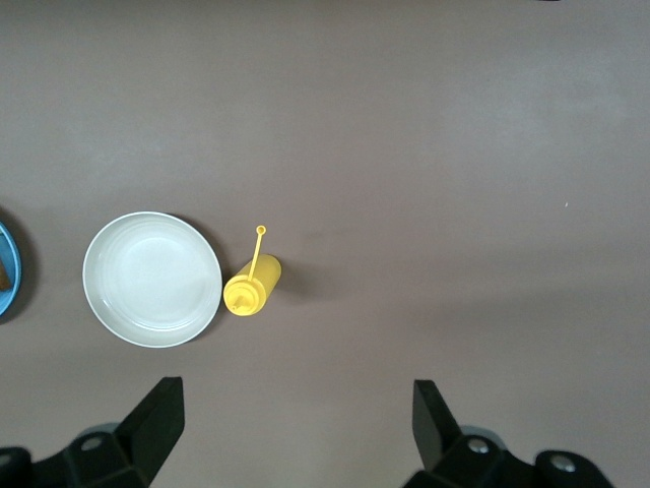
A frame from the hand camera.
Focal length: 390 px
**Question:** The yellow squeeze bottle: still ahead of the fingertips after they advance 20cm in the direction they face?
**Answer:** yep

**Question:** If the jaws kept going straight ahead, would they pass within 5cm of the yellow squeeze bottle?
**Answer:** nope

